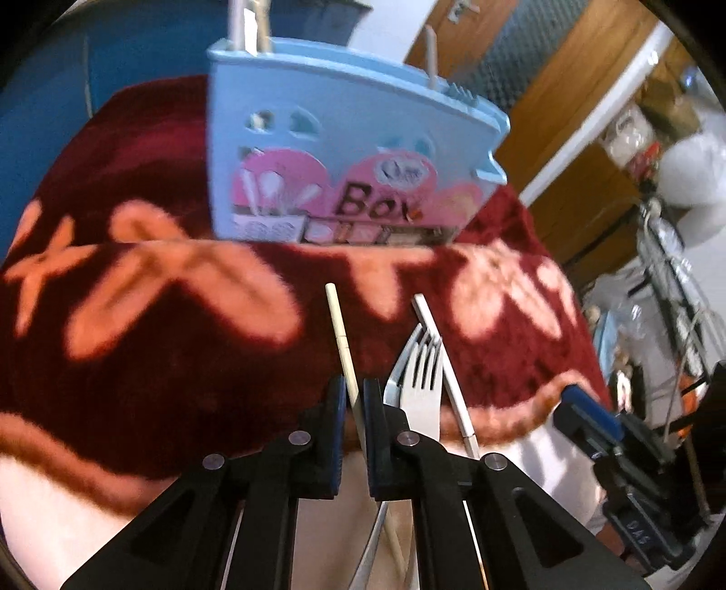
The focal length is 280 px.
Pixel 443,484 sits 2.4 in from the camera.
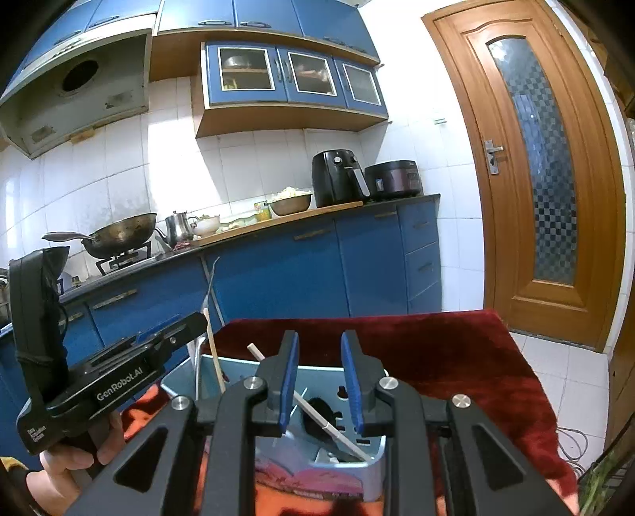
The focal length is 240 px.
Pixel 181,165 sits 36.9 in from the camera.
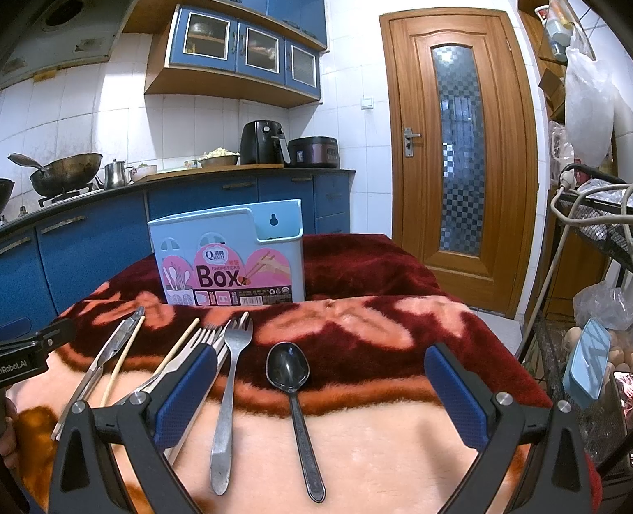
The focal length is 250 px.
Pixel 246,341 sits 7.6 in from the camera.
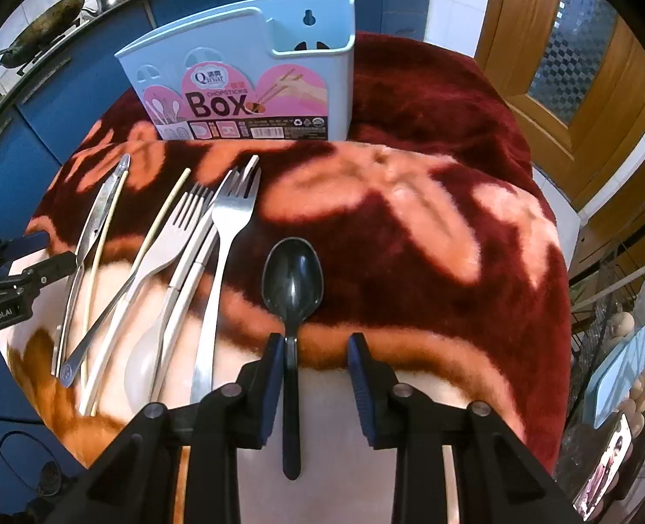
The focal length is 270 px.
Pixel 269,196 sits 6.4 in from the camera.
